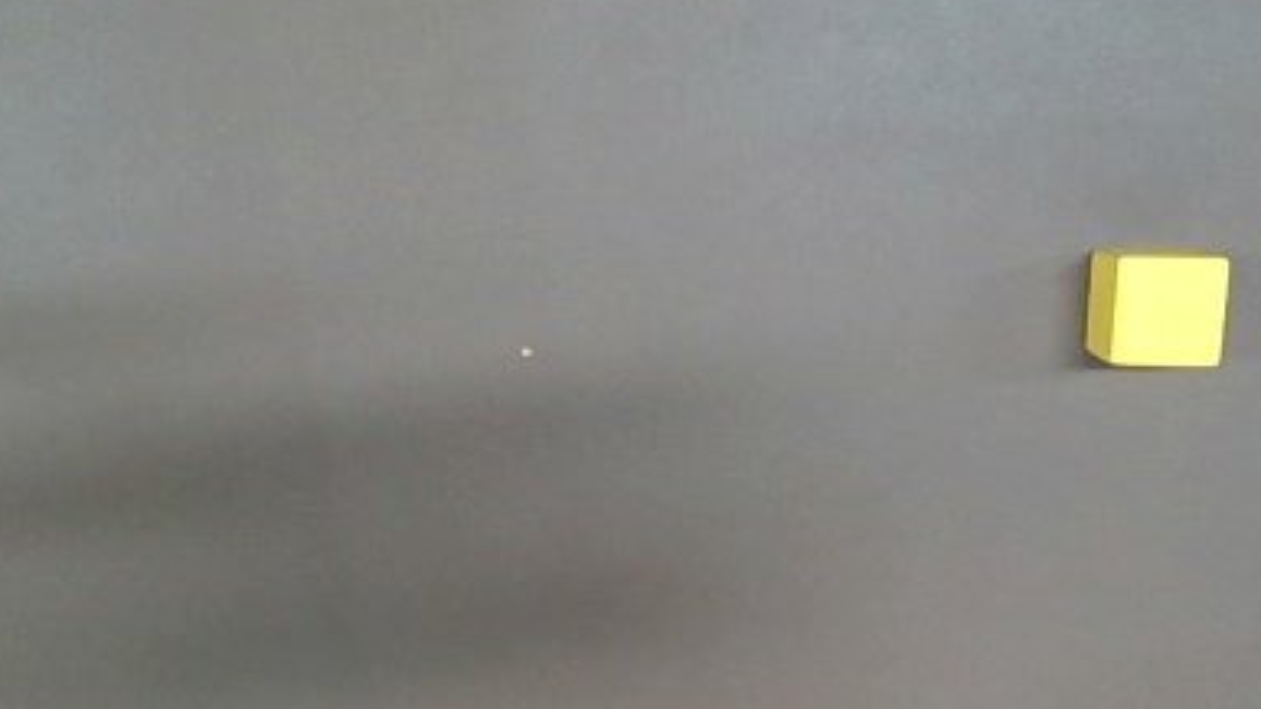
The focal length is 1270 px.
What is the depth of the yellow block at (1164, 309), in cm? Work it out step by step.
Physical size ≈ 6.1 cm
Opposite edges: (1086, 307), (1227, 312)
Apparent size = √((1227 - 1086)² + (312 - 307)²) = 141 px
Depth = focal length × physical size / apparent size = 1270 × 6.1 / 141 = 54.9 cm
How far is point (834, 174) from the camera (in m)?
0.593
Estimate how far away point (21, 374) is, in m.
0.624
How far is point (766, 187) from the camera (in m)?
0.595
